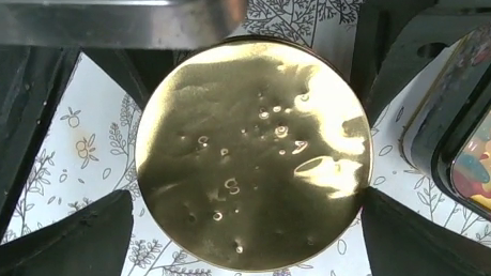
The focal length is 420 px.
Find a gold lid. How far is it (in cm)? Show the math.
Position in the image: (252, 143)
Edges: (171, 72), (336, 238)
Apparent size = √((336 - 171)² + (238 - 72)²) = 234 px
Actual size ≈ 8.0 cm
Depth = focal length · actual size / apparent size = 420 · 8.0 / 234 = 14.4 cm
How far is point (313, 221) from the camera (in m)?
0.14
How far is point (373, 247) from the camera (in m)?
0.14
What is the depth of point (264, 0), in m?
0.20
